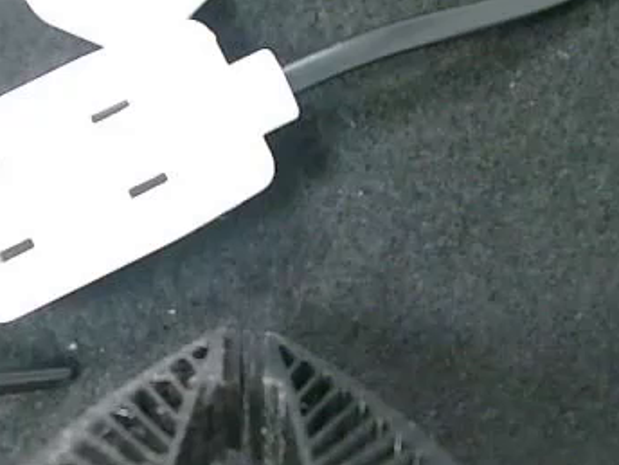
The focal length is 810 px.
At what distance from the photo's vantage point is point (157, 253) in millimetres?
138

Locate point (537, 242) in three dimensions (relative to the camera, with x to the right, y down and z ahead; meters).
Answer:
(0.039, 0.002, 0.139)

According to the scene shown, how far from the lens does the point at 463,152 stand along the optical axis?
0.461ft

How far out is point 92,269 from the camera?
0.416ft

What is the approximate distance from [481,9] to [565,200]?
3.6 cm

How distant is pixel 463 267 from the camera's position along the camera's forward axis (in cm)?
13.9

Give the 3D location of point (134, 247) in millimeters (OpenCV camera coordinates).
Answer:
(-28, 2, 128)

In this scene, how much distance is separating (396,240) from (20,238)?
61 mm

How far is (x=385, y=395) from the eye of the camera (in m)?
0.136

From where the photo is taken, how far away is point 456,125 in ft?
0.462

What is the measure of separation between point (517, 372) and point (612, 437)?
0.061ft

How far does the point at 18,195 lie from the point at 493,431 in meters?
0.086

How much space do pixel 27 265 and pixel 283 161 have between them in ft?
0.148

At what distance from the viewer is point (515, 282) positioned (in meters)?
0.138

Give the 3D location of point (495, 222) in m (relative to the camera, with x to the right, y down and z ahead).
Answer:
(0.032, -0.002, 0.139)

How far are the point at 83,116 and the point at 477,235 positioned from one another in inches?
2.67

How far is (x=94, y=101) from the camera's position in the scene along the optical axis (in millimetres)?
130

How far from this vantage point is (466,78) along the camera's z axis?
139 millimetres
